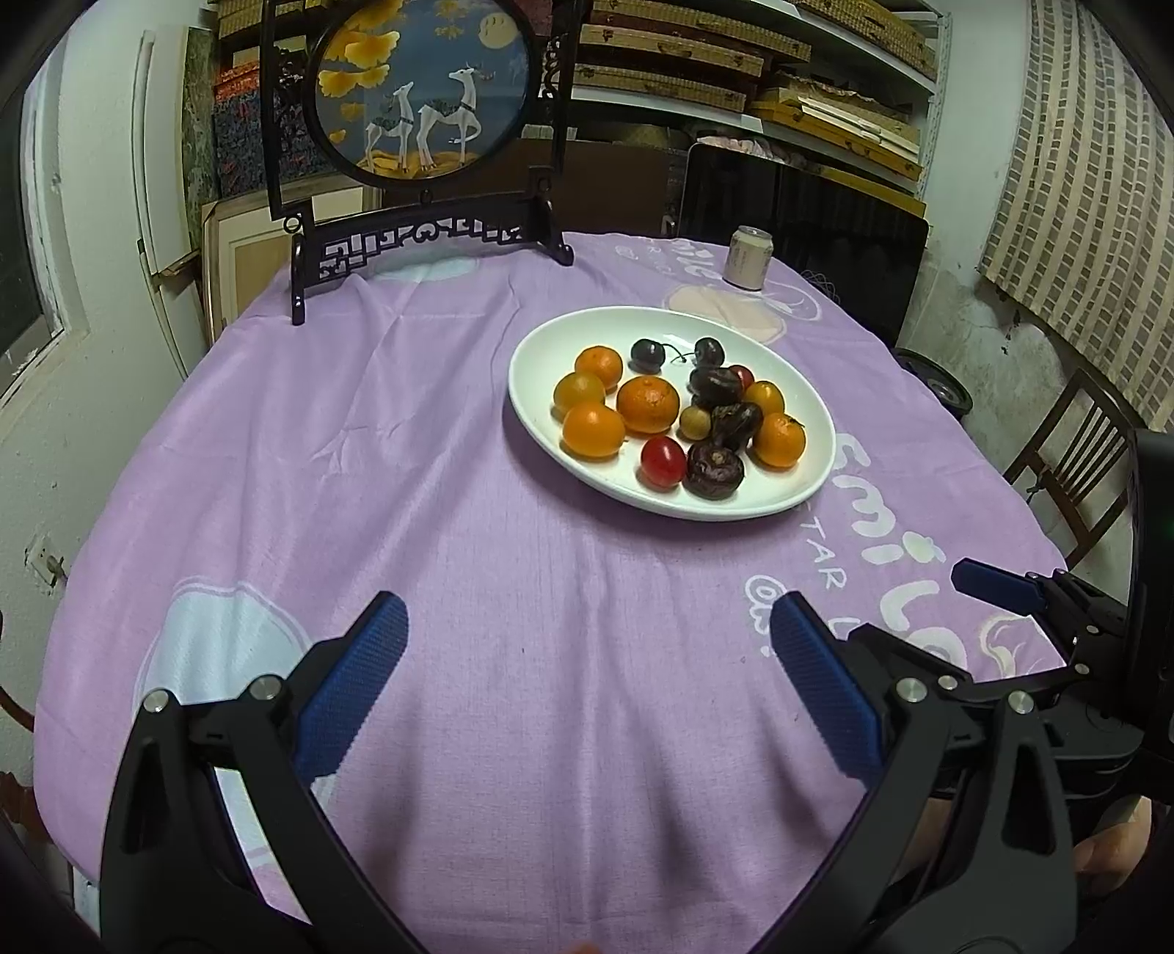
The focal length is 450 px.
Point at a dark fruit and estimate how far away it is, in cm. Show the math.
Pixel: (715, 475)
Opposite edges: (687, 461), (740, 482)
Size in pixels = √((740 - 687)² + (482 - 461)²) = 57 px
Physical size ≈ 3.7 cm
Distance = focal length × physical size / size in pixels = 450 × 3.7 / 57 = 29.2 cm
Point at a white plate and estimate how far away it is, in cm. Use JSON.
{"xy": [548, 352], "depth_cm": 36.1}
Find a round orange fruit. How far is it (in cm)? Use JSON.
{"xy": [596, 359], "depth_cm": 33.9}
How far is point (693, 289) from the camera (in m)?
0.571
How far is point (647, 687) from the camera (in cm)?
19.8
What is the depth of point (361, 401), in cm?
32.6
